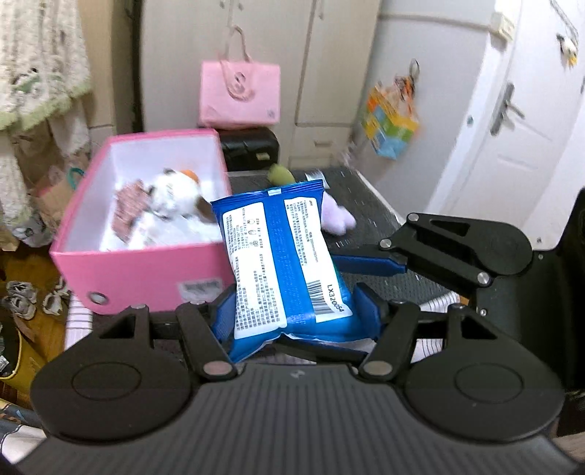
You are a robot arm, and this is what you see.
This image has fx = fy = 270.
| depth of the blue tissue pack at pixel (282, 263) | 15.1cm |
| pixel (158, 134)/the black table at pixel (369, 205) farther from lens | the black table at pixel (369, 205) |
| the blue tissue pack at pixel (282, 263)–the white plush at pixel (176, 190) distance | 29.2cm |
| 3D distance between pixel (319, 152) and pixel (453, 175) | 73.7cm |
| measured depth of pixel (252, 324) | 12.4cm |
